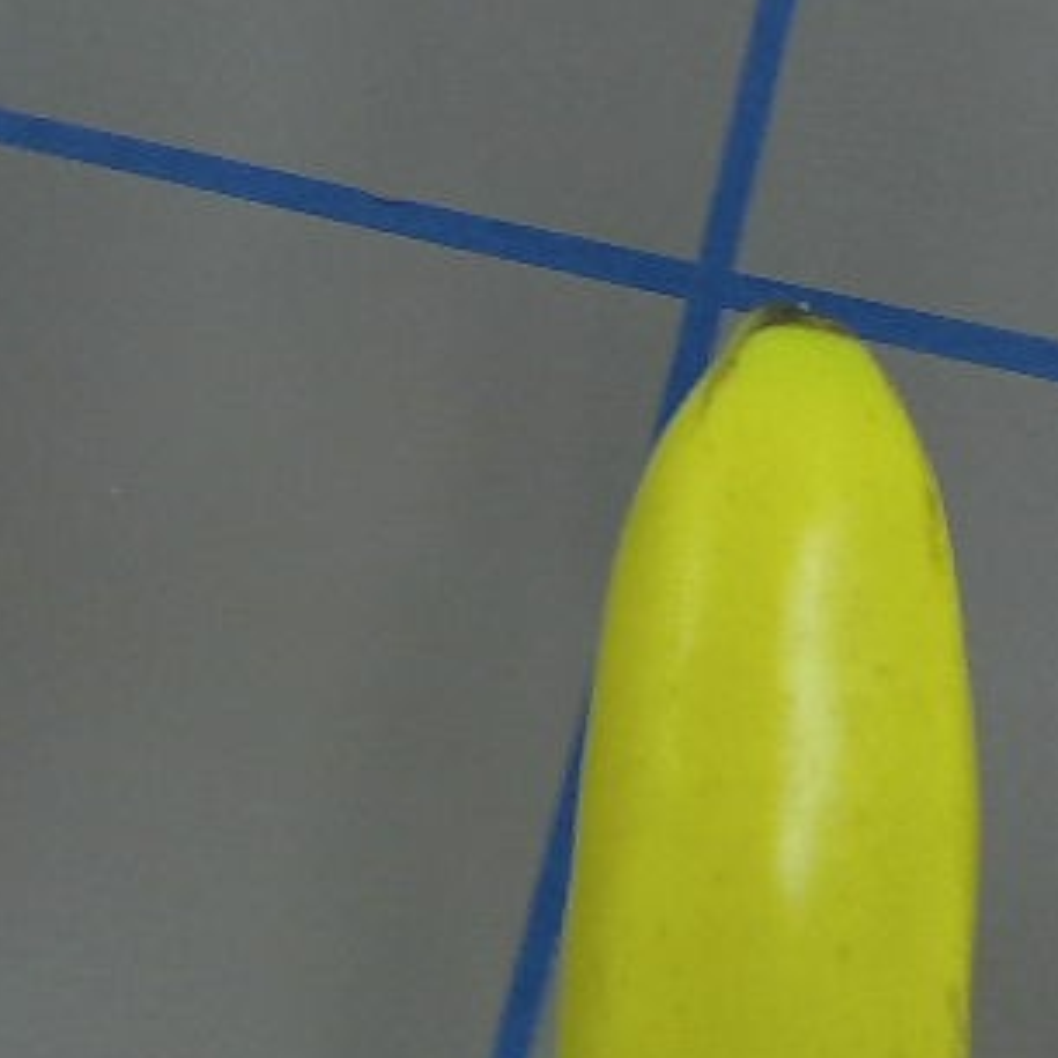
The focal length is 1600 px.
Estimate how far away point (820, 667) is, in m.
0.140
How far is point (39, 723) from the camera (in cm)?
46.3
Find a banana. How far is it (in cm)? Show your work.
Pixel: (771, 931)
Edge pixels: (578, 866), (973, 890)
Span in pixels = √((973 - 578)² + (890 - 866)²) = 396 px
Physical span ≈ 3.5 cm
Distance from the camera = focal length × physical span / span in pixels = 1600 × 3.5 / 396 = 14.1 cm
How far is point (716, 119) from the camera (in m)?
0.426
